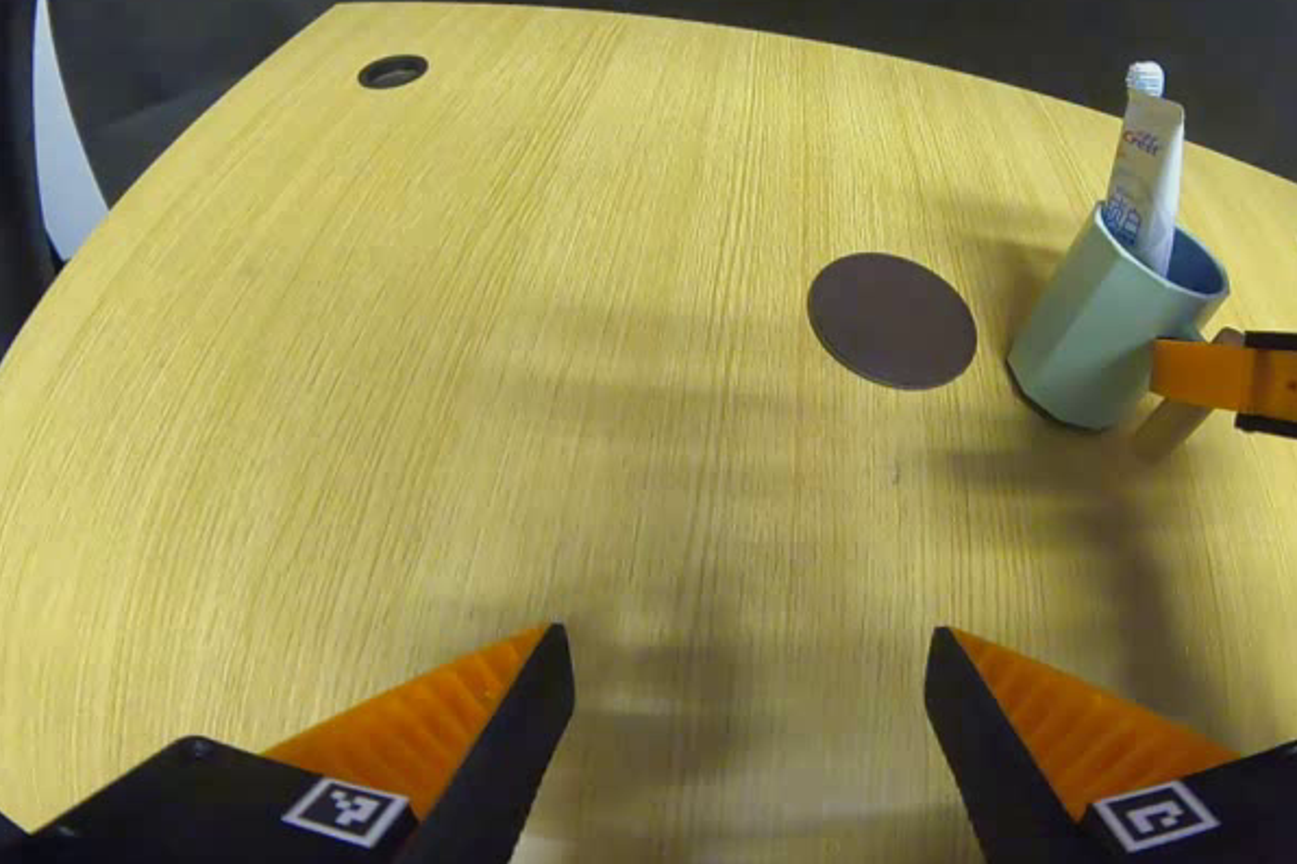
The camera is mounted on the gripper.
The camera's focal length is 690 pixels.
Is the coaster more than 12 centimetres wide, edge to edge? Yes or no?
No
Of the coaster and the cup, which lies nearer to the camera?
The cup
